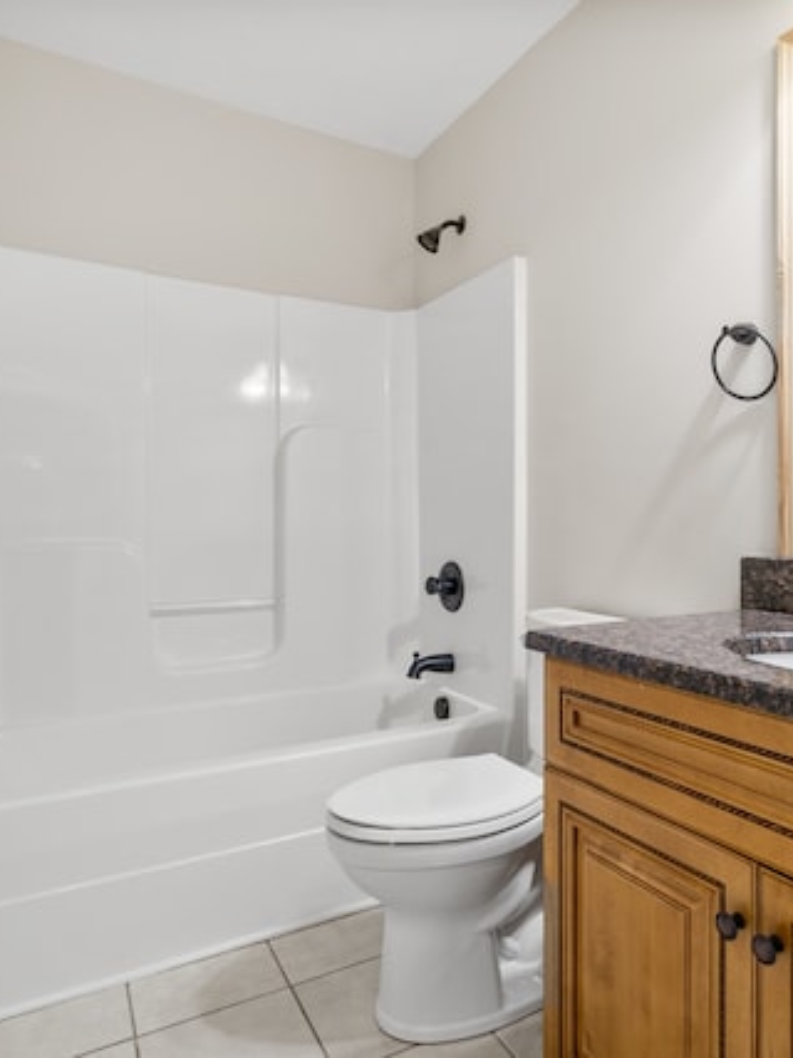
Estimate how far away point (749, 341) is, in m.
1.561
